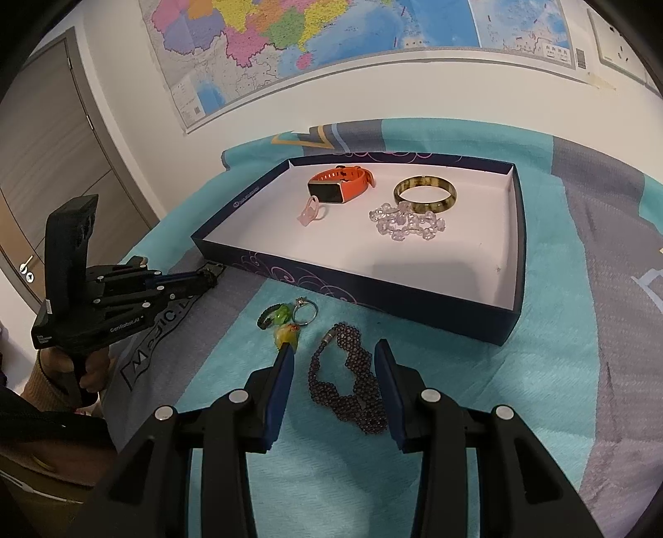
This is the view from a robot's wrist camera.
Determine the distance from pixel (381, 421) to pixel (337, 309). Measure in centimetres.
About 7.9 centimetres apart.

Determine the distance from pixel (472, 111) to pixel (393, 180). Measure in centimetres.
About 17.3 centimetres apart.

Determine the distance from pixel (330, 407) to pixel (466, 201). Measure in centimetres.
About 21.0 centimetres apart.

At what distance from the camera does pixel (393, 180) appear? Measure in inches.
The camera is 10.3 inches from pixel (393, 180).

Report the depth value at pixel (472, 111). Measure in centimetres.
Somewhere near 24.7 centimetres.

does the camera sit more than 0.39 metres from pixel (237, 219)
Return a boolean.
False

